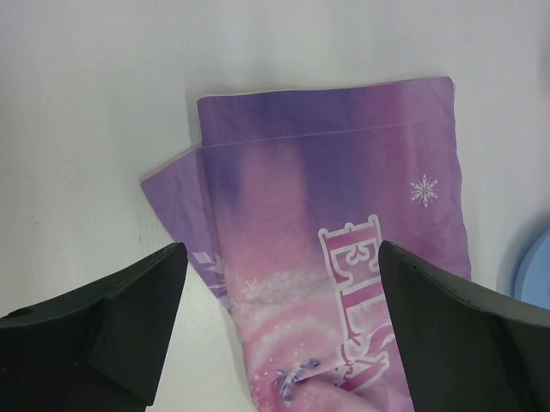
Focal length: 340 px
If you measured straight from the point at (51, 246) to the point at (287, 332) with a ruler, what would you get?
Options: 114 mm | 228 mm | 57 mm | 28 mm
228 mm
What's the z-distance of the point at (348, 47) from the camera?
Options: 702 mm | 2890 mm | 346 mm | 1424 mm
346 mm
Given the point at (436, 186) and the point at (124, 101), return the one farther from the camera.
Options: the point at (436, 186) | the point at (124, 101)
the point at (436, 186)
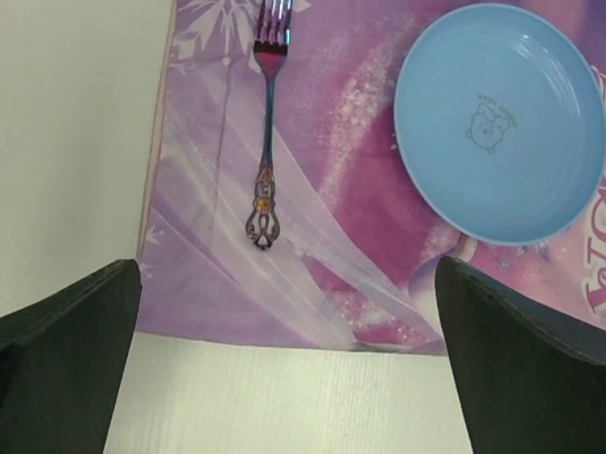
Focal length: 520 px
If you measured straight from the point at (536, 106) to the point at (205, 91) with a ruler, what would you get?
Options: 461 mm | 743 mm | 1196 mm | 286 mm
286 mm
What's the z-distance of the point at (177, 8) from the camera?
Options: 79 mm | 828 mm | 379 mm | 174 mm
379 mm
Given the point at (528, 378) and the point at (380, 209), return the one farther from the camera.
Options: the point at (528, 378) | the point at (380, 209)
the point at (380, 209)
